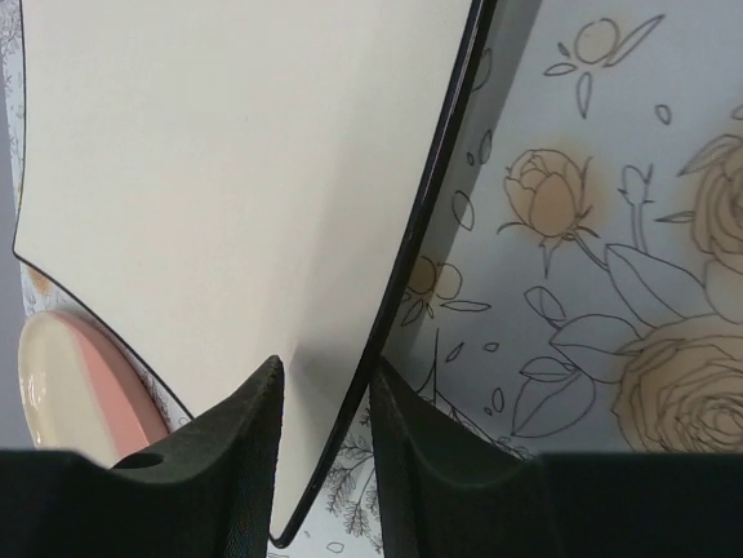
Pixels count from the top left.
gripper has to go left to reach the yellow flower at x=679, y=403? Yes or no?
no
